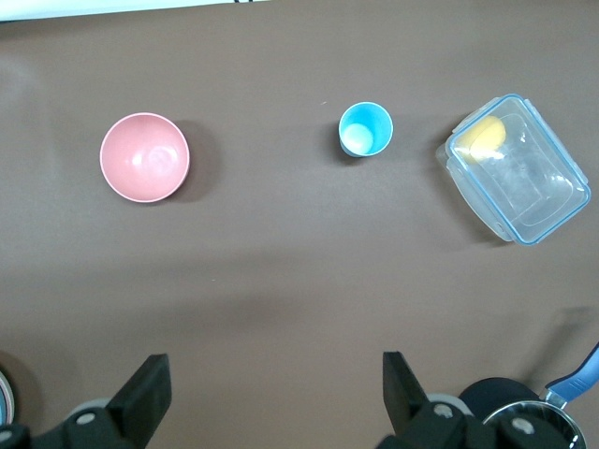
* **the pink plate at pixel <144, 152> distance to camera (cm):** 58.7
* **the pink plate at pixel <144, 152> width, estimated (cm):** 13.6
